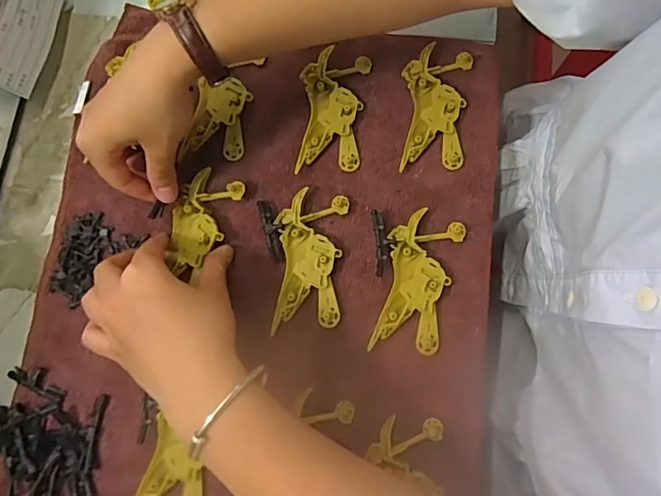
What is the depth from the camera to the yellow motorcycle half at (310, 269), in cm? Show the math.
Edges: (302, 188), (291, 319)
Real size across the line of sight ≈ 9.9 cm
Size in pixels = √((302 − 291)² + (319 − 188)²) = 131 px
Focal length ≈ 480 px
Depth = focal length × real size / size in pixels = 480 × 9.9 / 131 = 36.3 cm
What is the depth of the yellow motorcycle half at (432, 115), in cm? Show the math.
Edges: (429, 43), (416, 161)
Real size across the line of sight ≈ 9.5 cm
Size in pixels = √((429 − 416)² + (161 − 43)²) = 119 px
Depth = focal length × real size / size in pixels = 480 × 9.5 / 119 = 38.3 cm
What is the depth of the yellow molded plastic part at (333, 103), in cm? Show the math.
Edges: (359, 56), (352, 172)
Real size across the line of sight ≈ 9.4 cm
Size in pixels = √((359 − 352)² + (172 − 56)²) = 116 px
Depth = focal length × real size / size in pixels = 480 × 9.4 / 116 = 38.9 cm
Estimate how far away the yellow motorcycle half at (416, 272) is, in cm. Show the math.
Edges: (418, 209), (387, 339)
Real size across the line of sight ≈ 9.8 cm
Size in pixels = √((418 − 387)² + (339 − 209)²) = 134 px
Depth = focal length × real size / size in pixels = 480 × 9.8 / 134 = 35.1 cm
